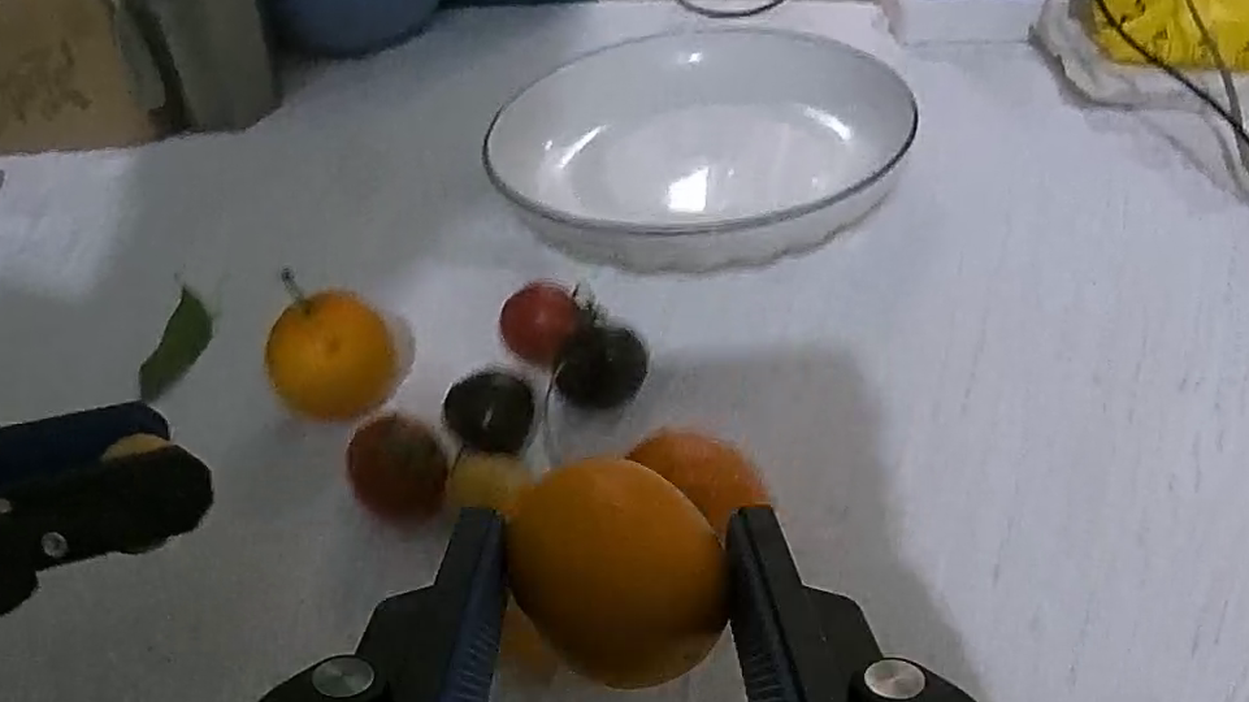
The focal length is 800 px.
Input: Find the true width of the yellowish fruit at (614,560).
Output: 0.028 m
Input: Which one is more in the foreground, the yellow bag or the yellowish fruit at (614,560)?
Output: The yellowish fruit
Input: Could you tell me how far apart the yellowish fruit at (614,560) and the yellow bag at (1243,4) really are?
Output: 0.412 m
